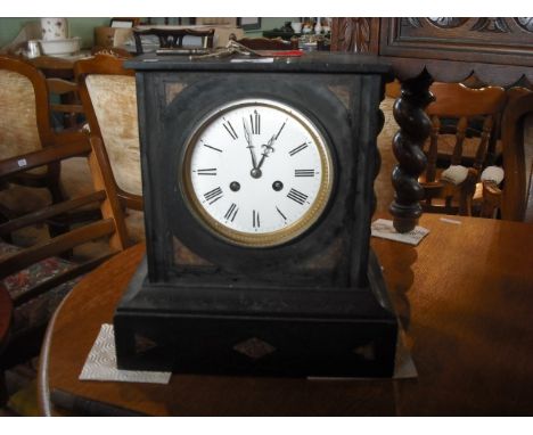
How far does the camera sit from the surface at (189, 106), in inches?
32.8 in
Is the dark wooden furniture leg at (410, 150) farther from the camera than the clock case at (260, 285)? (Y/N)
Y
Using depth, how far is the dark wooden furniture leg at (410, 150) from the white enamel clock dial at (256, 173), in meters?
0.374 m
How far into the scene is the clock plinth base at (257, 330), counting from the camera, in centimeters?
87.5 cm
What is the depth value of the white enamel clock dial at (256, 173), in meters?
0.854 m
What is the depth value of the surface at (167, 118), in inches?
33.0 in
